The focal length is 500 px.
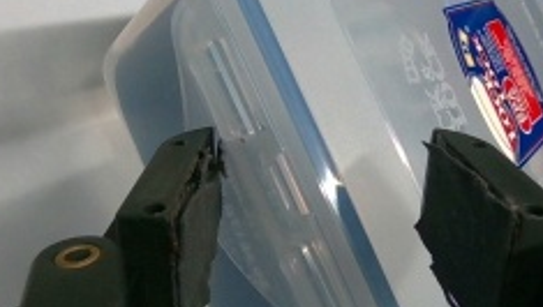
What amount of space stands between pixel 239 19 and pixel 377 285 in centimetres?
5.1

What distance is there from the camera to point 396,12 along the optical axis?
0.141 meters

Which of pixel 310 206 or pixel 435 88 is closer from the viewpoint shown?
pixel 310 206

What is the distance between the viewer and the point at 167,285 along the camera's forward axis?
7.2 cm

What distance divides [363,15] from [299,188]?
0.058 meters

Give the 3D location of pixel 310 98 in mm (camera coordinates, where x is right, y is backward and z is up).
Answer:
(8, -96, 11)

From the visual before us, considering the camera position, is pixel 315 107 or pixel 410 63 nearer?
pixel 315 107

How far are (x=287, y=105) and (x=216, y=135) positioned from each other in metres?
0.017

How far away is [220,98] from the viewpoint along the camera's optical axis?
3.59 inches

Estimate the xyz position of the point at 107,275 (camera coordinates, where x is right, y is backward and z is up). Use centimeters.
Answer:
(-2.0, -6.2, -1.5)

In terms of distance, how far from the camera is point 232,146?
0.304ft

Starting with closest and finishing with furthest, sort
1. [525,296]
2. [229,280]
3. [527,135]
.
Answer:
[525,296] < [229,280] < [527,135]

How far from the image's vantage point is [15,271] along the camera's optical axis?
0.128 metres

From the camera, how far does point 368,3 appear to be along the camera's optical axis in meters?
0.129

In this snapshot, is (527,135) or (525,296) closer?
(525,296)

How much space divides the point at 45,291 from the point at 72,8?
0.146m

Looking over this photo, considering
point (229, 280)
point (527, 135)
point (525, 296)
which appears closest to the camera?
point (525, 296)

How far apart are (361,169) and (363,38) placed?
38 mm

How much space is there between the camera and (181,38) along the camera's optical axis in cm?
9.3

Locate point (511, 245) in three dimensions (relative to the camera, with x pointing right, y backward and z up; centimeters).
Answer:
(3.4, -7.0, -1.3)

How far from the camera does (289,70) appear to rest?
0.289ft

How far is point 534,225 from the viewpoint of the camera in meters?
0.068

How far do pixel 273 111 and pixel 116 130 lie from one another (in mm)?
95
